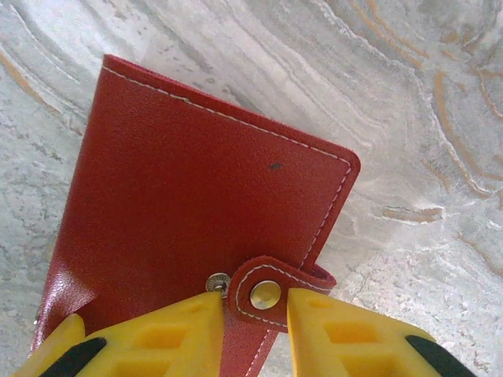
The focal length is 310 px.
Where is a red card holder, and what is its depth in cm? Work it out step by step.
Position in the image: (194, 188)
Endpoints: (67, 200), (315, 265)
Span in the image = sqrt((315 - 67)^2 + (265 - 200)^2) = 256 px
Actual span ≈ 7.4 cm
Distance = focal length * actual span / span in the image = 310 * 7.4 / 256 = 9.0 cm
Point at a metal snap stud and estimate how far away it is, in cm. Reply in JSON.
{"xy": [266, 294], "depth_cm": 9.1}
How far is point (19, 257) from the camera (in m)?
0.103
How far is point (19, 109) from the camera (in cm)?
9.0
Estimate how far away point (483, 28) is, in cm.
9.8
